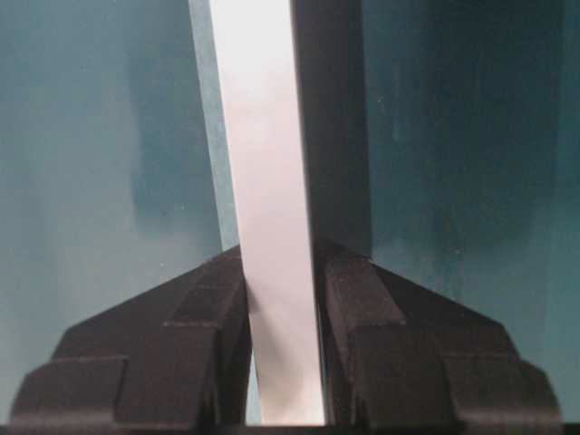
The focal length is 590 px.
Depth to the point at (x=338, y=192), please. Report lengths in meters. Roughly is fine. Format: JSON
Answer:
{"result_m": 0.16}
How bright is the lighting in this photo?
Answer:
Fairly dim, with dark shadows.
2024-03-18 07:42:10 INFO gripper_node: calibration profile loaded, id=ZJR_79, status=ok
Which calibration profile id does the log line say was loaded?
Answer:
The loaded calibration profile id is ZJR_79.
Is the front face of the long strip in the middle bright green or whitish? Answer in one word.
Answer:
Whitish.
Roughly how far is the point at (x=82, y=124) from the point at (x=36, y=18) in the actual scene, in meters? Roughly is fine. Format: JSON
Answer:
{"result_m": 0.03}
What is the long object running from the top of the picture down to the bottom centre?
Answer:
It is a long, straight, pale strip or bar with a dark side.
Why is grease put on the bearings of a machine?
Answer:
Grease reduces friction and wear between the moving parts.
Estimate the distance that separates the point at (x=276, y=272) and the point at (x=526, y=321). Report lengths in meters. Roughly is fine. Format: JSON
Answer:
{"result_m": 0.09}
